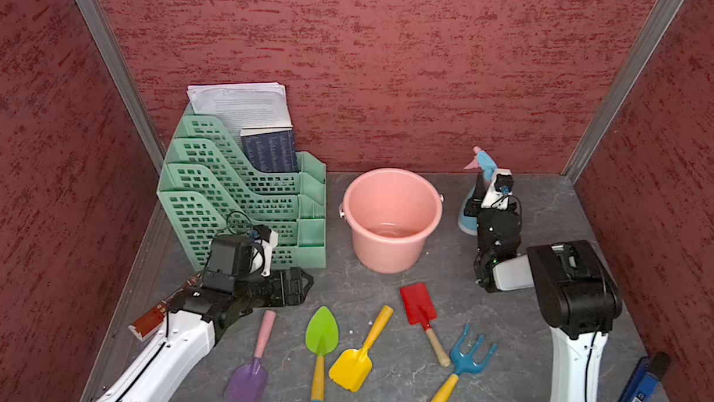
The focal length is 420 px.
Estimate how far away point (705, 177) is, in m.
0.803
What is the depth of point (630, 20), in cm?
91.8
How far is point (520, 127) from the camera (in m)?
1.138
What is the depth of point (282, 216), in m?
1.118
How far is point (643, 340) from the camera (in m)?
0.964
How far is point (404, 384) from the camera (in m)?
0.860
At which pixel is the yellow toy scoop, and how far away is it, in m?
(350, 369), 0.869 m
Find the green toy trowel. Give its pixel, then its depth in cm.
(322, 328), 92.7 cm
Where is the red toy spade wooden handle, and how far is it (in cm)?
(421, 309), 96.2 cm
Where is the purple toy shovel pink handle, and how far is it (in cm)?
(244, 385), 85.0 cm
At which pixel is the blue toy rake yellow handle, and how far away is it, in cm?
(463, 365), 88.6 cm
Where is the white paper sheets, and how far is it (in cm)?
(255, 106), 103.0 cm
